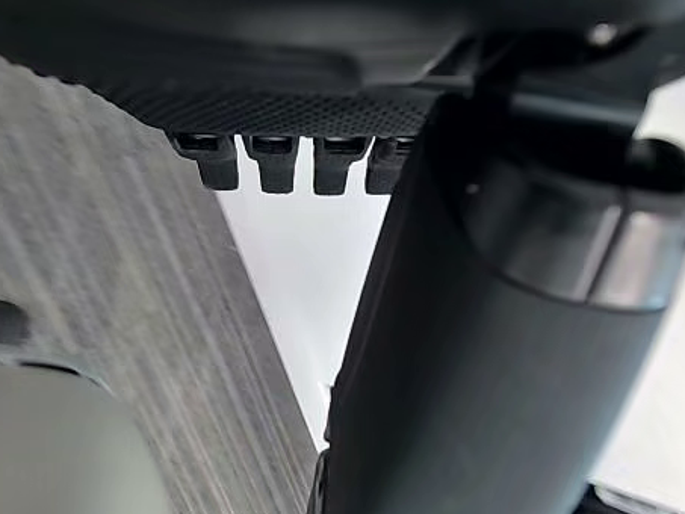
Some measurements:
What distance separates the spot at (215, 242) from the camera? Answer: 0.676 m
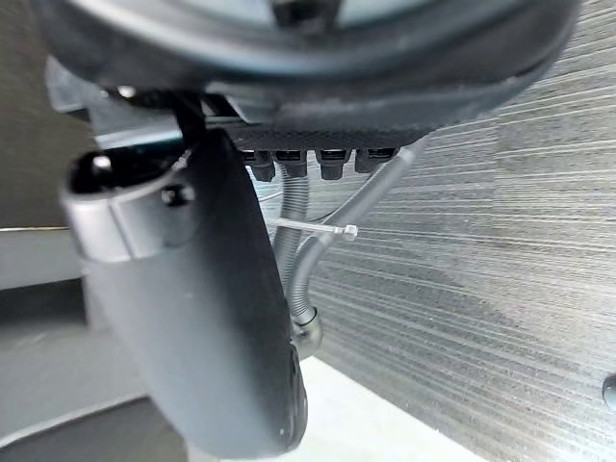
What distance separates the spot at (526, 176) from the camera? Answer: 0.511 m
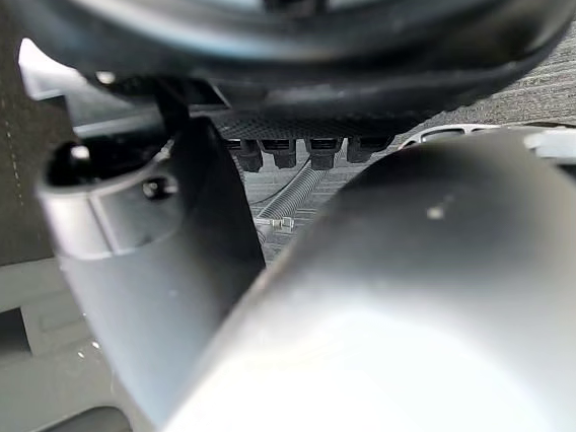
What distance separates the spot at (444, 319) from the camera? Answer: 0.054 m
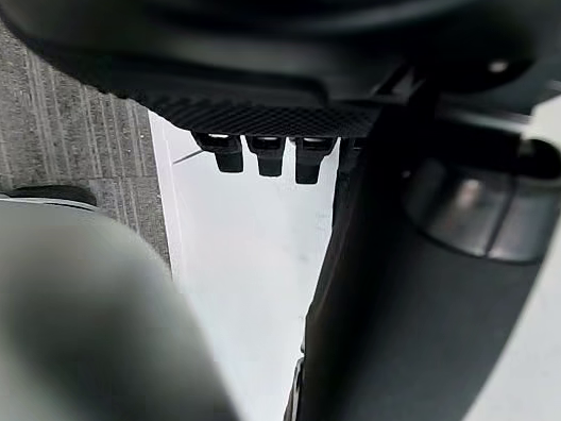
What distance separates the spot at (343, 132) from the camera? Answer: 0.080 m
